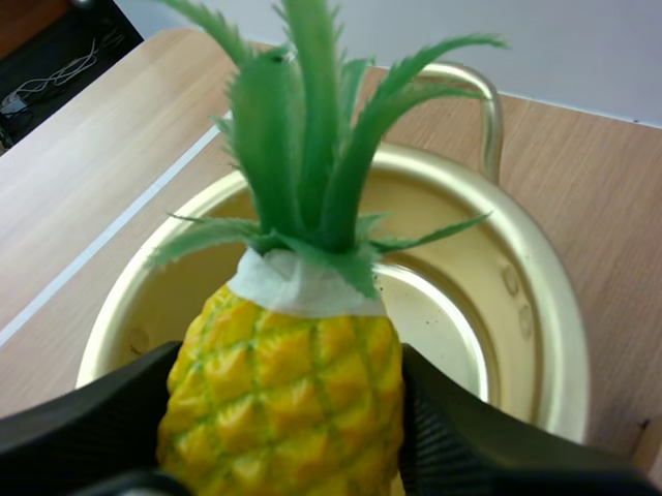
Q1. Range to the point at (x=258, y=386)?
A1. Roughly 7.9 centimeters.

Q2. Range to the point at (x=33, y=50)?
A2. Roughly 210.4 centimeters.

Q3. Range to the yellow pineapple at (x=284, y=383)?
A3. Roughly 7.9 centimeters.

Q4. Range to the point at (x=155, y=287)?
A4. Roughly 16.1 centimeters.

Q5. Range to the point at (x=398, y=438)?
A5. Roughly 9.4 centimeters.

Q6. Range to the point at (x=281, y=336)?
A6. Roughly 8.2 centimeters.

